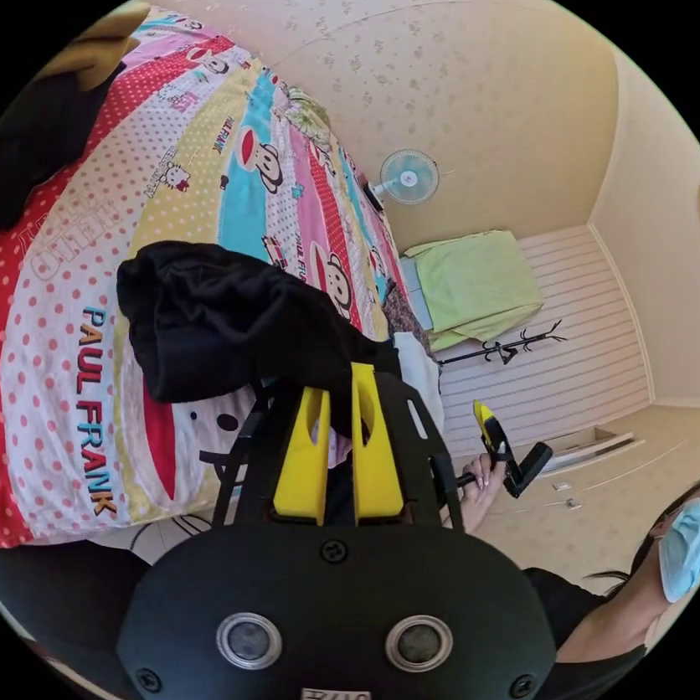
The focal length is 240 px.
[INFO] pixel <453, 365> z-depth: 220.3 centimeters
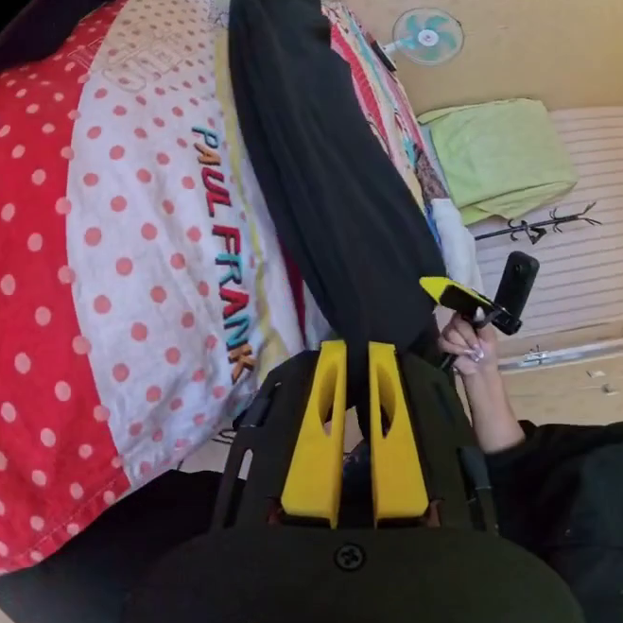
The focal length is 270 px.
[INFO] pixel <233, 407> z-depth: 17.4 centimeters
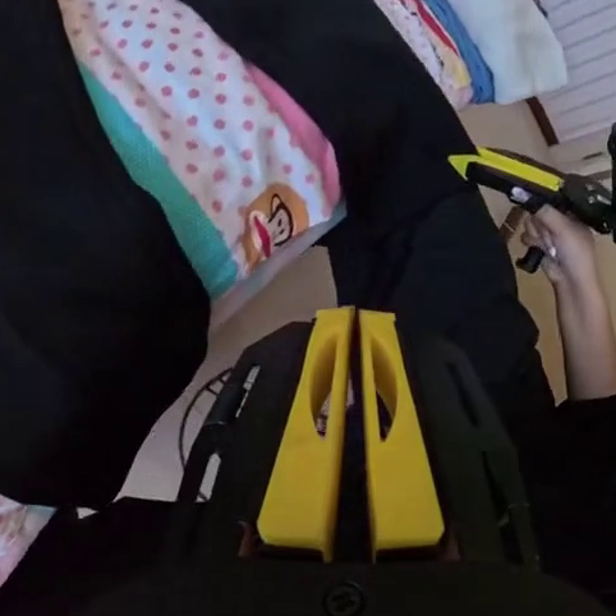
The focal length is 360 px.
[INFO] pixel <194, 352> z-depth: 21.6 centimeters
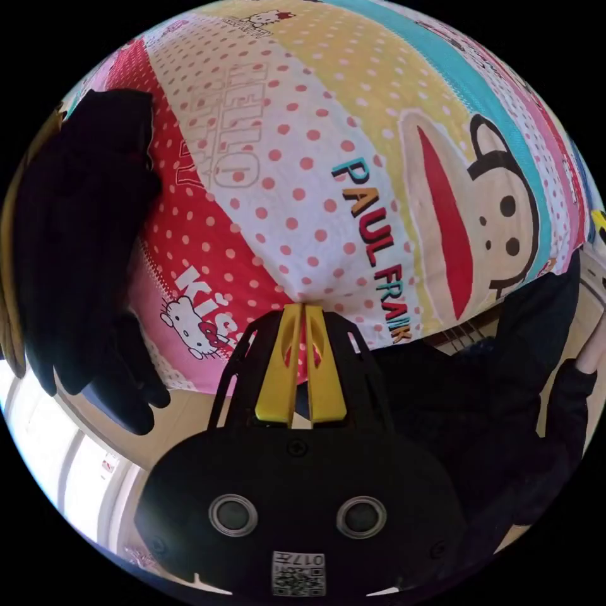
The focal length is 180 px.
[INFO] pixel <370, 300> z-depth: 12.8 centimeters
